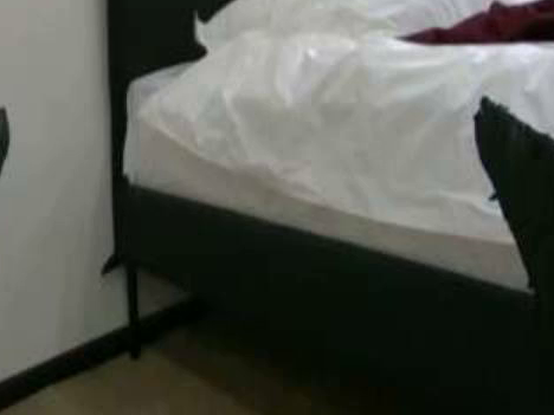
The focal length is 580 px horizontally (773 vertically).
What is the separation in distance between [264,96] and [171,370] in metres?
0.592

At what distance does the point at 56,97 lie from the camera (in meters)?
1.216

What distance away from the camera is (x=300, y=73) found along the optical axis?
1009 millimetres

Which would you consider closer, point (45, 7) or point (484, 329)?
point (484, 329)

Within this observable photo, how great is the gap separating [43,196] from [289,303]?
0.582 m

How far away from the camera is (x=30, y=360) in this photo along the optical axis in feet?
4.079

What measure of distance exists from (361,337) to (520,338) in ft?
0.803

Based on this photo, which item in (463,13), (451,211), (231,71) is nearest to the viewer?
(451,211)

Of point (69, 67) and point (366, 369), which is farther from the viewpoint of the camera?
point (69, 67)

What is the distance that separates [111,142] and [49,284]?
0.288 meters

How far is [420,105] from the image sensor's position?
2.789ft

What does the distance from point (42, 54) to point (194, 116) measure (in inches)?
14.73

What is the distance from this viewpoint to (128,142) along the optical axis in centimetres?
129.3

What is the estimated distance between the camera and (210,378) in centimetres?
133.0

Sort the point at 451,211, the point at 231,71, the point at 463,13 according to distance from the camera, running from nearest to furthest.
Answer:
the point at 451,211
the point at 231,71
the point at 463,13

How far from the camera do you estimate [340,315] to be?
979 mm

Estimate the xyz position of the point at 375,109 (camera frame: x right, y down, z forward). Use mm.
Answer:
(146, -114, 891)

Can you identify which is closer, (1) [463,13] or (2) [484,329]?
(2) [484,329]

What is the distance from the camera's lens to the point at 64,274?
128.6 centimetres

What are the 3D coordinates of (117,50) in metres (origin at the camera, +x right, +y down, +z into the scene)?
(-0.377, -0.278, 1.301)

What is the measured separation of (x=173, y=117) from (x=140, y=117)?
0.131m

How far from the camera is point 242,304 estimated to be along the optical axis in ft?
3.729

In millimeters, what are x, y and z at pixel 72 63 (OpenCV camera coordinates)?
(-463, -244, 1236)
